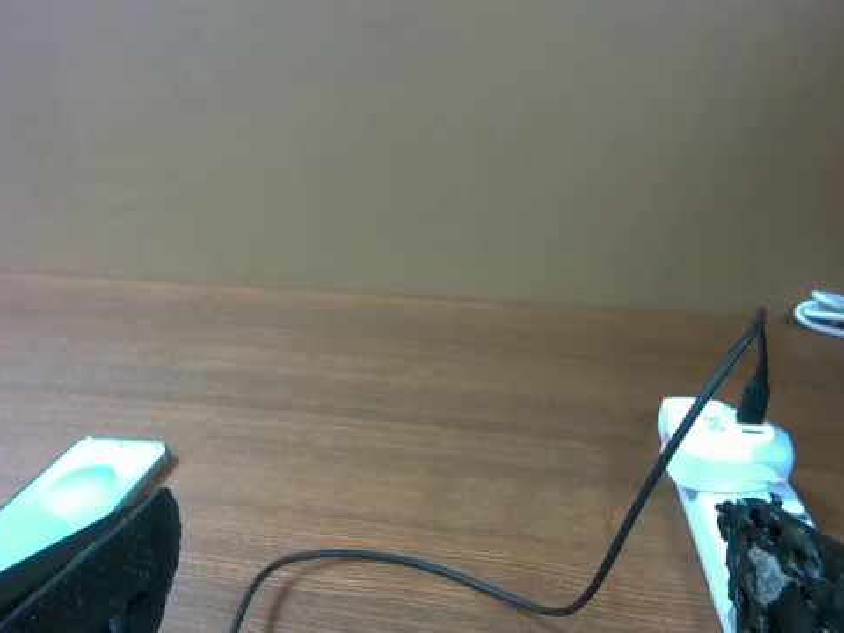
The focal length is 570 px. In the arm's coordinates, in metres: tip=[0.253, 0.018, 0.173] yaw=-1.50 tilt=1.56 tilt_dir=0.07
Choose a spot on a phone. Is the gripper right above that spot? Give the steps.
Phone: pixel (92, 480)
Going straight down, the gripper lands: below the image
Offset right in the image ≈ -0.221 m
Offset up in the image ≈ 0.200 m
Image right, in the arm's axes = (cos(yaw), sin(yaw)) = (cos(-1.50), sin(-1.50)) = (0.071, -0.997)
Image up, in the arm's axes = (-sin(yaw), cos(yaw)) = (0.997, 0.071)
Move = offset right × image right + offset up × image up = -0.221 × (0.071, -0.997) + 0.200 × (0.997, 0.071) = (0.184, 0.235) m
New position = tip + move = (0.253, 0.018) + (0.184, 0.235) = (0.437, 0.253) m
Distance to move = √(0.184² + 0.235²) = 0.298 m
Lined up (within 0.02 m)? 0.298 ≥ 0.02, so no
